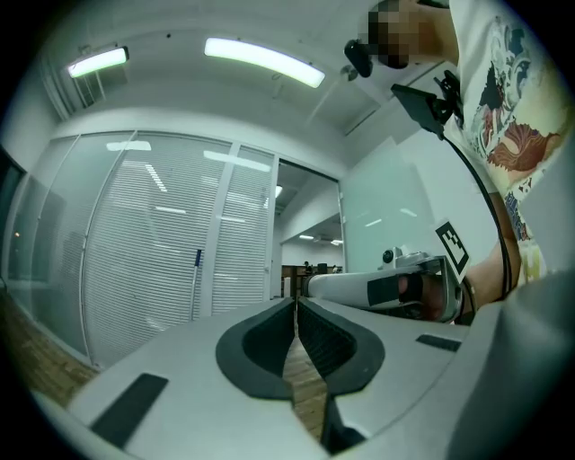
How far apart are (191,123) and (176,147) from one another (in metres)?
0.386

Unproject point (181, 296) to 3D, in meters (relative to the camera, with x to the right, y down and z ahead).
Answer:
(-0.800, 0.496, 0.786)

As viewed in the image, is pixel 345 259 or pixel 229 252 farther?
pixel 345 259

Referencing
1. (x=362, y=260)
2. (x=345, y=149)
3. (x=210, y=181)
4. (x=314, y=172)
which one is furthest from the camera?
(x=345, y=149)

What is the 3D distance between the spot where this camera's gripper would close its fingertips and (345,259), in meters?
1.622

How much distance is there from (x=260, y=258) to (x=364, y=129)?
271.9 cm

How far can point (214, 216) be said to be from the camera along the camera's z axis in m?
1.038

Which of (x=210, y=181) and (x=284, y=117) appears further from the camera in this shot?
(x=284, y=117)

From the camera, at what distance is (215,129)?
120.6 cm

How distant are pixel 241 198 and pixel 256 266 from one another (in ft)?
2.050

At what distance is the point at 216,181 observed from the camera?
1.119m

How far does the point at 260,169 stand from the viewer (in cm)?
133.9

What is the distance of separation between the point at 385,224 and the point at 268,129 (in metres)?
1.758

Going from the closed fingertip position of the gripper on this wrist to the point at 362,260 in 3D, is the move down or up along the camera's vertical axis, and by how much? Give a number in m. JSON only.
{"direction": "down", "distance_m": 0.269}

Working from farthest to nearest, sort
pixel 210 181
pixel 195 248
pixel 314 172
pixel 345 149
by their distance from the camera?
pixel 345 149 → pixel 314 172 → pixel 210 181 → pixel 195 248

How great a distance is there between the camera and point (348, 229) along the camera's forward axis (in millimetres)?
1583

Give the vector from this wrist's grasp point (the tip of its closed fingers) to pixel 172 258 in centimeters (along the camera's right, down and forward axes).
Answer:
(-89.7, 16.1, 72.1)

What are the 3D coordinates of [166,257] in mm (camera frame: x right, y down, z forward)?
(-938, 208, 812)

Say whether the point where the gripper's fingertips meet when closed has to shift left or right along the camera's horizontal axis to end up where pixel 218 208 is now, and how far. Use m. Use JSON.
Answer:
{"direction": "left", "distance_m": 0.612}

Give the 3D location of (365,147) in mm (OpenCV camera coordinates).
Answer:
(1288, -1415, 1939)

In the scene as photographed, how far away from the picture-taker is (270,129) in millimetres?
1528

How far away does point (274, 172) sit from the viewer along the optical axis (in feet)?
4.579

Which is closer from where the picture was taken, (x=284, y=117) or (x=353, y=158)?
(x=284, y=117)

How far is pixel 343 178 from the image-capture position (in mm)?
1715

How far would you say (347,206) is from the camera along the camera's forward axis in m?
1.627

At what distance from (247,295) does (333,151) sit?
2.294 metres

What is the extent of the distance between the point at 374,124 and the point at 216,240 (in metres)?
2.835
